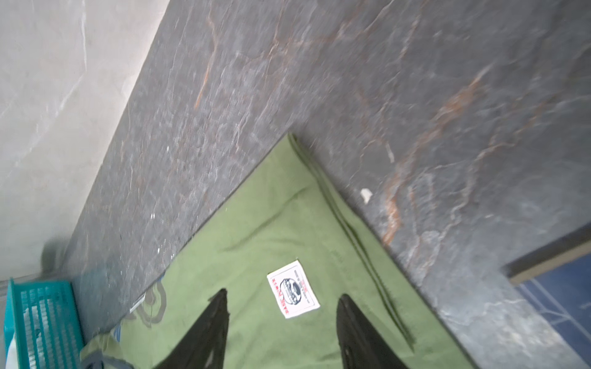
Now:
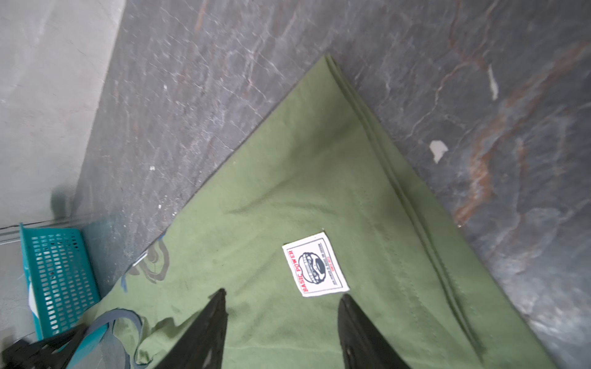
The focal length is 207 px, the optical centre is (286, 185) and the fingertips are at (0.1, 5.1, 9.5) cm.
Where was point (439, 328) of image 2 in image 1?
[382, 327]
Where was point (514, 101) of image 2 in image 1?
[402, 163]
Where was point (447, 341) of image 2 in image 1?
[389, 337]
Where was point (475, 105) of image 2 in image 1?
[383, 166]
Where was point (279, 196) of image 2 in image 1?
[262, 234]
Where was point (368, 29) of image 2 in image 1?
[315, 116]
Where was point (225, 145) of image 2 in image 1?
[219, 194]
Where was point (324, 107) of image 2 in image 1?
[289, 168]
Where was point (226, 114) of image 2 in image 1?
[219, 170]
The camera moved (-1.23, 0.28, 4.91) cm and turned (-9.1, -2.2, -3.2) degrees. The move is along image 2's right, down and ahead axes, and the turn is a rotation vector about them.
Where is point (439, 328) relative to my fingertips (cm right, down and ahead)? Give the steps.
Match in image 1: (382, 327)
Lens distortion: small
With the camera's turn undone = (382, 327) rotated by (9.1, 2.2, 3.2) degrees = (376, 290)
Parallax in x = 376 - 439 = -63 px
Pixels from centre = 376 - 286 = 90 px
Depth = (focal length * move right - pixels from centre * move ahead) / parallax = (207 * (-1.23) - 90 * 4.91) / (-63) = (-254.61 - 441.9) / (-63) = -696.51 / (-63) = 11.1 cm
Right of the camera ≈ 8.2 cm
Down from the camera ≈ 7.2 cm
From the fingertips = (right, down, depth) - fingertips = (8.2, 7.2, 11.1) - (0.1, 5.1, 9.5) = (8.1, 2.1, 1.6) cm
Is that point where the fingertips would close? no
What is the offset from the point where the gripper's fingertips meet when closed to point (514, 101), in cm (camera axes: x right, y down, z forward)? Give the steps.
Match in image 1: (402, 163)
Lens distortion: small
With the camera's turn undone = (402, 163) rotated by (9.1, 2.2, 3.2) degrees = (418, 135)
Parallax in x = 418 - 514 = -96 px
Pixels from centre = 418 - 286 = 132 px
Depth = (focal length * move right - pixels from centre * move ahead) / parallax = (207 * (-1.23) - 132 * 4.91) / (-96) = (-254.61 - 648.12) / (-96) = -902.73 / (-96) = 9.4 cm
Right of the camera ≈ 10.4 cm
Down from the camera ≈ -3.6 cm
From the fingertips = (right, down, depth) - fingertips = (10.4, -3.6, 9.4) - (0.1, 5.1, 9.5) = (10.3, -8.7, -0.1) cm
Is that point where the fingertips would close? no
